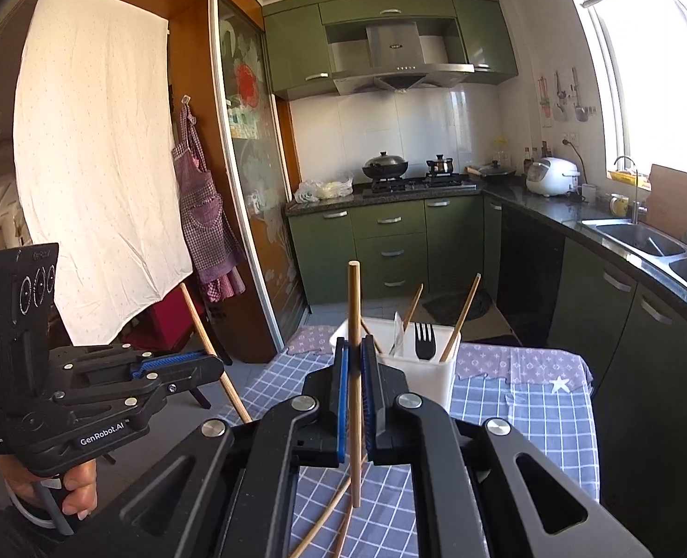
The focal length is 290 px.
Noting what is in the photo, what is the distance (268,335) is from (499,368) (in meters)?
1.302

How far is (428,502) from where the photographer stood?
43mm

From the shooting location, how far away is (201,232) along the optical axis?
1.213m

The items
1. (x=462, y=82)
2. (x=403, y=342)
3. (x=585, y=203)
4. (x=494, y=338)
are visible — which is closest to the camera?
(x=403, y=342)

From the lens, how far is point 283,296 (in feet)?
5.500

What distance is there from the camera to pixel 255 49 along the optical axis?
1.353 metres

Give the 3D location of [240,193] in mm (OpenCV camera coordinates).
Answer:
(-468, -387, 1197)

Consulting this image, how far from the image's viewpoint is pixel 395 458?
66 mm

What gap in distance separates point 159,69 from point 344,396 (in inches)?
62.82

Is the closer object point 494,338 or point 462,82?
point 494,338

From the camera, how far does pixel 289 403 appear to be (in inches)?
3.11

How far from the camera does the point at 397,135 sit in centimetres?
198.2

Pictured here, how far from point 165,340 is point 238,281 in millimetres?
489

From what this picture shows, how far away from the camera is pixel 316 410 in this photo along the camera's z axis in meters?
0.078

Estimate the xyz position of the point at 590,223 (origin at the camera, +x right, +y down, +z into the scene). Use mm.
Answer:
(917, -207, 753)

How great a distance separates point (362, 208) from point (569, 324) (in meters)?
1.319

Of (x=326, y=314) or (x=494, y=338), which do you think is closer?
(x=494, y=338)

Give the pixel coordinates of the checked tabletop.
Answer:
[515, 418]
